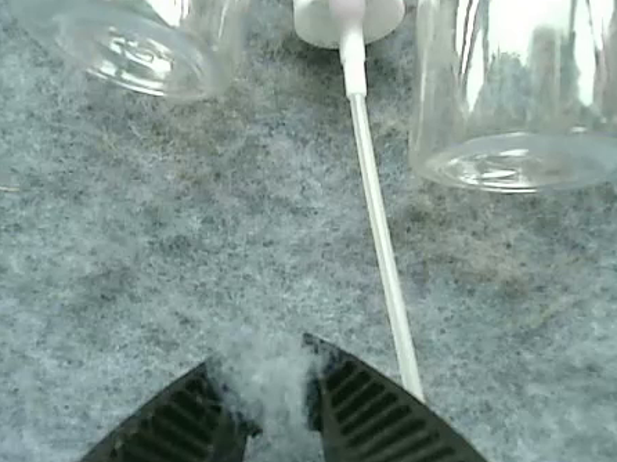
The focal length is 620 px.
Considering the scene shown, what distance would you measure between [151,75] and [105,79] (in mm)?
13

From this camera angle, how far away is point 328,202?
5.50 inches

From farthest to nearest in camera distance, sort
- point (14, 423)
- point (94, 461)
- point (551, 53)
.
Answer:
point (14, 423), point (551, 53), point (94, 461)

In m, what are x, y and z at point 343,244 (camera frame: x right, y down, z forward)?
(0.008, 0.003, 0.139)

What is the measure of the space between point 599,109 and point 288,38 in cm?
6.9

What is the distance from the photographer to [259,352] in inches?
5.05

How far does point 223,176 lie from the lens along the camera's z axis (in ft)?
0.46

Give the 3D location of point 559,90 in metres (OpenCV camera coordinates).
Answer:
(0.044, -0.024, 0.111)

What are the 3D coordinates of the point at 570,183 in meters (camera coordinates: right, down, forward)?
(0.051, -0.009, 0.124)

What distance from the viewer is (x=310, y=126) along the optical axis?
142mm

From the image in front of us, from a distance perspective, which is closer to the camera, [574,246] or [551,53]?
[551,53]

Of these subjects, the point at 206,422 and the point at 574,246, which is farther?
the point at 574,246

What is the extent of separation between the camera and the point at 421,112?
0.12 m

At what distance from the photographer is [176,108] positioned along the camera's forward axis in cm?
14.2

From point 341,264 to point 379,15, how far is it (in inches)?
2.08

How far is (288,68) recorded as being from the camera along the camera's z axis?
0.14m

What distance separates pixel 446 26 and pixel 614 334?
0.07m

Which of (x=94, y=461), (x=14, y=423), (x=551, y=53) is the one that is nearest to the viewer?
(x=94, y=461)

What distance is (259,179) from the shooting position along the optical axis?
0.14 m

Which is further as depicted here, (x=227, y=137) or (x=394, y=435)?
(x=227, y=137)

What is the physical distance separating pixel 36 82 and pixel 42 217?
31 mm

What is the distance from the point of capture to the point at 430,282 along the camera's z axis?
0.14 m

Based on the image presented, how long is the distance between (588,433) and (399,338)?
0.05m
